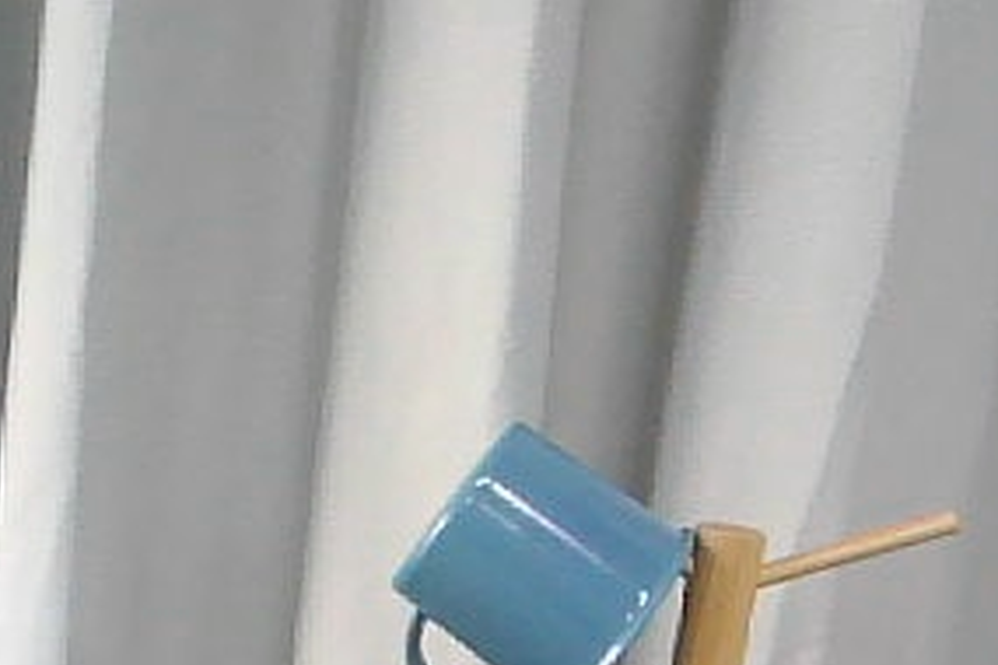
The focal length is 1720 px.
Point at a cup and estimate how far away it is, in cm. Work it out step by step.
Position in the image: (544, 565)
Opposite edges: (431, 524), (615, 658)
Size in the image = √((615 - 431)² + (658 - 524)²) = 228 px
Actual size ≈ 6.8 cm
Distance = focal length × actual size / size in the image = 1720 × 6.8 / 228 = 51.3 cm
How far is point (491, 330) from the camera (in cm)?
66.4
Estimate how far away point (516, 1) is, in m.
0.634
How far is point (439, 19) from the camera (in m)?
0.645
